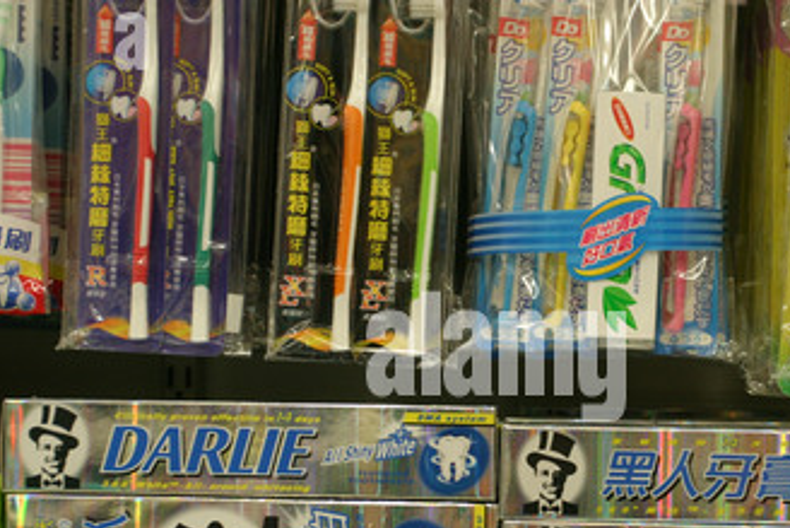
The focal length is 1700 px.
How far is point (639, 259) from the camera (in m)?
0.692
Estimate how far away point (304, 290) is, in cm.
69.5
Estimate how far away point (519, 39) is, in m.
0.709
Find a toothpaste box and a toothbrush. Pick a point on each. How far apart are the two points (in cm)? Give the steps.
Toothpaste box: at (249, 449), depth ≈ 67.8 cm
Toothbrush: at (682, 201), depth ≈ 69.9 cm
Offset across the image ≈ 20.2 cm
Depth offset = 69.9 − 67.8 = 2.1 cm
Total distance = √(offset across the image² + depth offset²) = √(20.2² + 2.1²) = 20.3 cm
